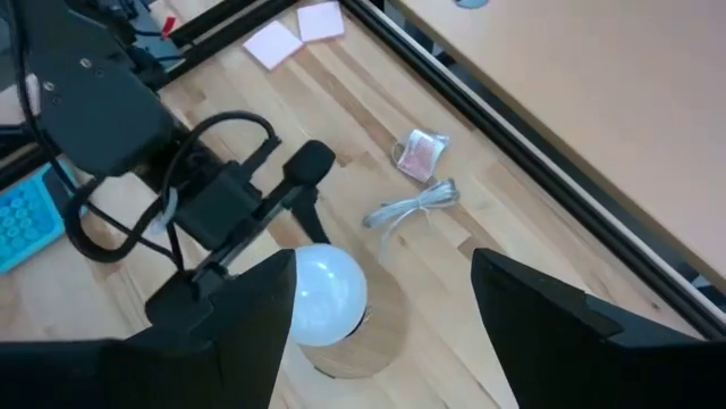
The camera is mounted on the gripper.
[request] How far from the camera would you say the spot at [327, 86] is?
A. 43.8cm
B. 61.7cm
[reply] B
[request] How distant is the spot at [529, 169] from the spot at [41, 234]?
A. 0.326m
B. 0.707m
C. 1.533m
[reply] B
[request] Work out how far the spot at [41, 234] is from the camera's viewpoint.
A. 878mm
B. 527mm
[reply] B
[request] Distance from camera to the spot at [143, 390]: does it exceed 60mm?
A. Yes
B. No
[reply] B
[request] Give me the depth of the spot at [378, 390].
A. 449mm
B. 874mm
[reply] A
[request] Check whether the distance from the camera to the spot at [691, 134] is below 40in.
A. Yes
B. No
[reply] A
